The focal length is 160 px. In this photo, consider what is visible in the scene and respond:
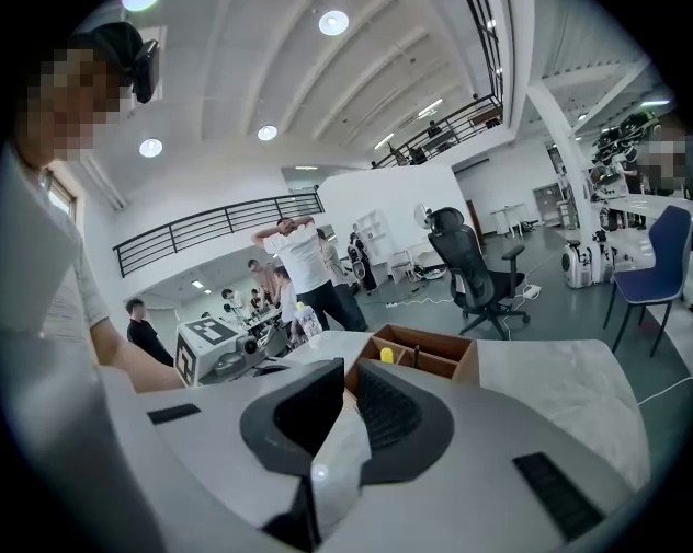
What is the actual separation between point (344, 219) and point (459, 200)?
314.4 cm

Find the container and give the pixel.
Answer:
[425, 349]

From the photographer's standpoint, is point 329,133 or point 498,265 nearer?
point 498,265

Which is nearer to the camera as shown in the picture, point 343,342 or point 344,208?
point 343,342

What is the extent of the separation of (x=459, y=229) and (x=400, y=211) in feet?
9.987

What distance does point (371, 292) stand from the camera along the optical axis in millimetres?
4038

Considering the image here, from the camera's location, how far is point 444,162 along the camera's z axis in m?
3.532

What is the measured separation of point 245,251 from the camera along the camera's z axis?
4.023 meters

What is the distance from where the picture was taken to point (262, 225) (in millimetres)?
4243

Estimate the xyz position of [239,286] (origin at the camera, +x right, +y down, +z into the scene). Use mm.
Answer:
(-3725, 338, 5217)

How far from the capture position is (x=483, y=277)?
100.4 centimetres

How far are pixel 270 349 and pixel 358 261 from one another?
10.703 ft

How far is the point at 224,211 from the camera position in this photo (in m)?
3.696

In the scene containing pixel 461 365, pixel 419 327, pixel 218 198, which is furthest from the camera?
pixel 218 198

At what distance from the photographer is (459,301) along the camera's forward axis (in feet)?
4.019

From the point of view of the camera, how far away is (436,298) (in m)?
2.317

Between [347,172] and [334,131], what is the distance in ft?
5.829

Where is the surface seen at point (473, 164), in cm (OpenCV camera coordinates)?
(369.5, -330.6, 358.9)
